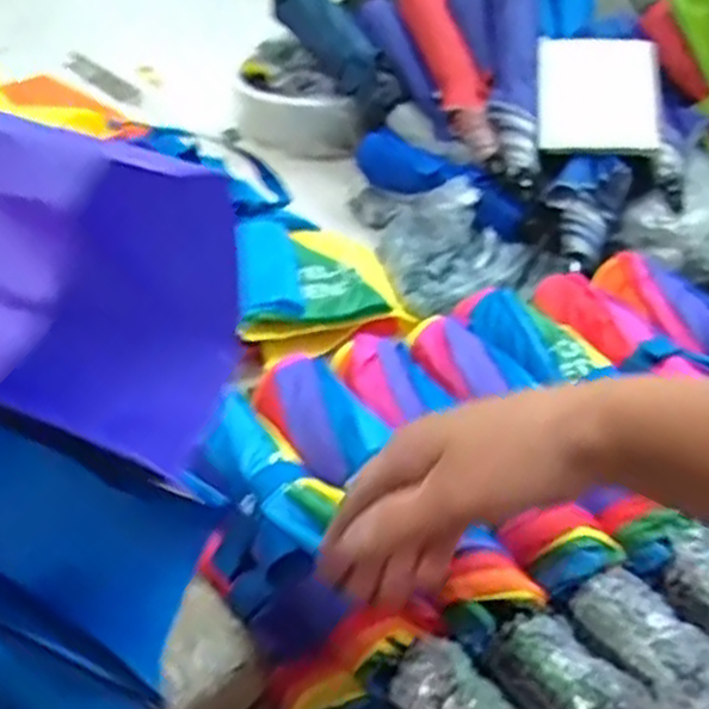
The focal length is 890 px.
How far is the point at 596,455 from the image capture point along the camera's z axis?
38.3 centimetres

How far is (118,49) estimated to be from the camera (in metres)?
1.505

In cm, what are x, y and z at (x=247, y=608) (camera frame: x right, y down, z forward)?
(-6.0, 14.2, 50.7)

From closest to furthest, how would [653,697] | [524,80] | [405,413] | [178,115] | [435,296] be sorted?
[653,697]
[405,413]
[435,296]
[524,80]
[178,115]

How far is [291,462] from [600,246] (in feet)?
1.332

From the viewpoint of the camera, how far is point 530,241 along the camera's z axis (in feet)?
2.840

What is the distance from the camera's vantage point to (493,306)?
65.9 cm

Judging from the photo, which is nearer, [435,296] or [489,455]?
[489,455]

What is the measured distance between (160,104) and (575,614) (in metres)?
1.122

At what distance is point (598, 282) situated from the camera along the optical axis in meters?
0.714

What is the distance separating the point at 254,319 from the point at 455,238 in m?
0.235

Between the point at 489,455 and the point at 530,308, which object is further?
the point at 530,308

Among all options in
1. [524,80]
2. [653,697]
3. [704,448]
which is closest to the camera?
[704,448]

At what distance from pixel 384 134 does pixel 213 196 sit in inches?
25.89

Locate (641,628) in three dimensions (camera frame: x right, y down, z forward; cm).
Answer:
(14.5, 13.8, 45.0)

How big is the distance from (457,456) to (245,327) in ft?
1.242

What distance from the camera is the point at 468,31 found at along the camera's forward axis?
3.265 feet

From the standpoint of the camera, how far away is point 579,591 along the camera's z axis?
473 mm

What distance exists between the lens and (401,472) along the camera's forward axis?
0.416 metres

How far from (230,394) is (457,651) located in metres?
0.236

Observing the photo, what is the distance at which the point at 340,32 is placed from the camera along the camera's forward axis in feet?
3.508

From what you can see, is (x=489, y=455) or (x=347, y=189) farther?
(x=347, y=189)

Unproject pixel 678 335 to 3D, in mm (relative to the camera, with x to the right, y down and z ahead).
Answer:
(237, -14, 646)
